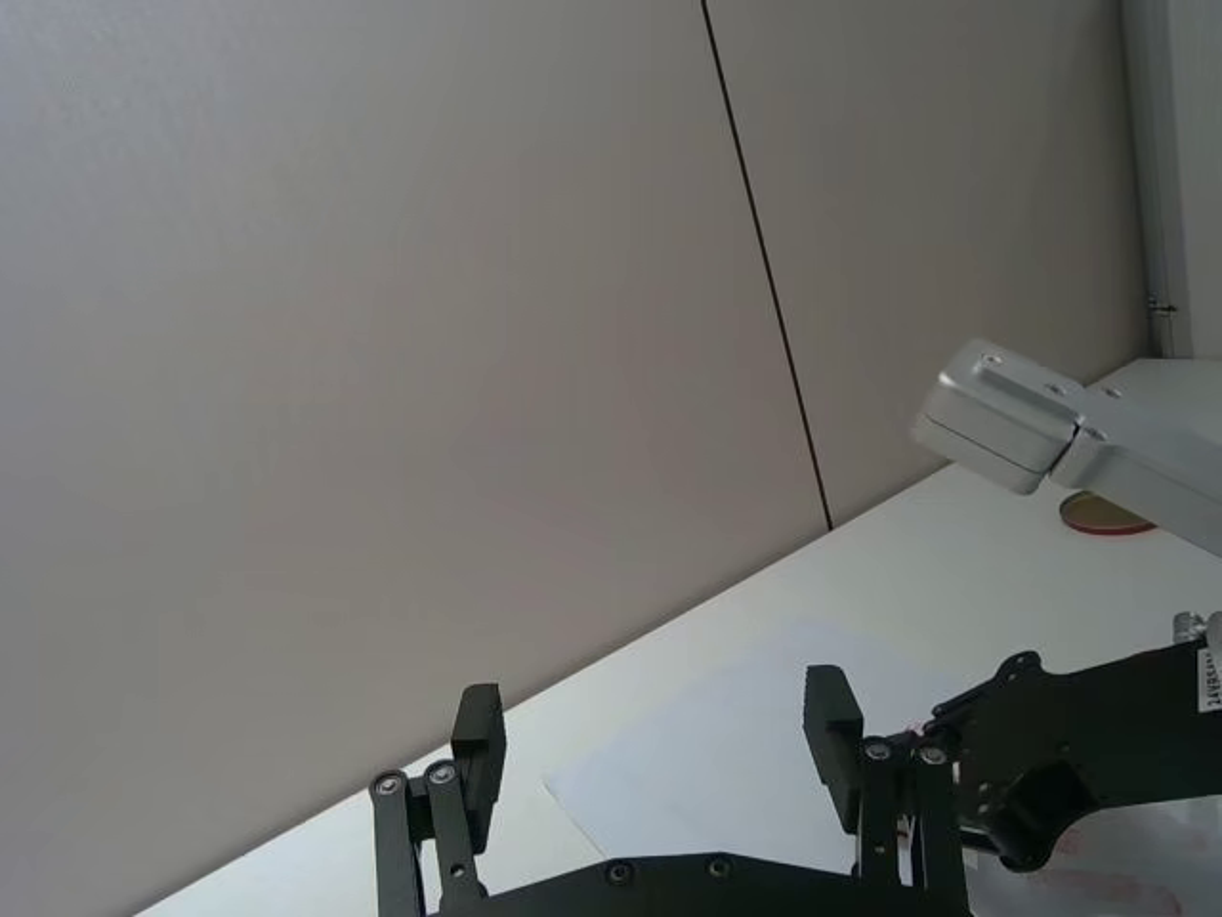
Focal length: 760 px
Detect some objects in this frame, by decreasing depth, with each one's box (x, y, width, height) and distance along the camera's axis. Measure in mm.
- brown round lid: [1060, 491, 95, 44], 494 mm
- white paper sheet: [546, 623, 676, 294], 371 mm

